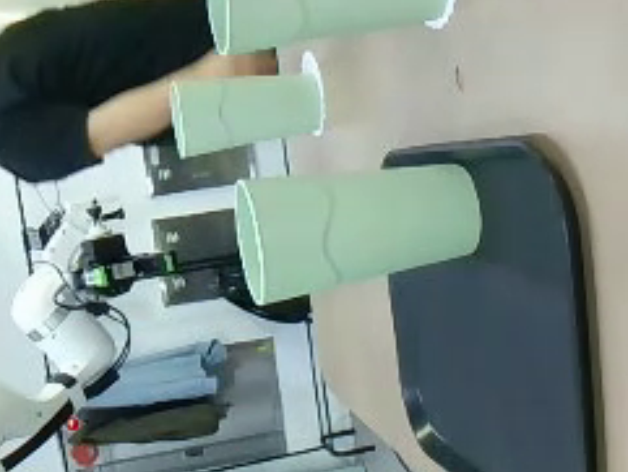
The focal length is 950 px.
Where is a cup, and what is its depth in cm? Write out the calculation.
Pixel: (314, 233)
Opposite edges: (351, 176), (367, 276)
Span in pixels = √((367 − 351)² + (276 − 176)²) = 101 px
Actual span ≈ 6.8 cm
Distance from the camera = focal length × actual span / span in pixels = 950 × 6.8 / 101 = 64.0 cm
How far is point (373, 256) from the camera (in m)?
0.628
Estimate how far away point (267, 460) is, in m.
4.617
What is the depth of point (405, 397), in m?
0.855
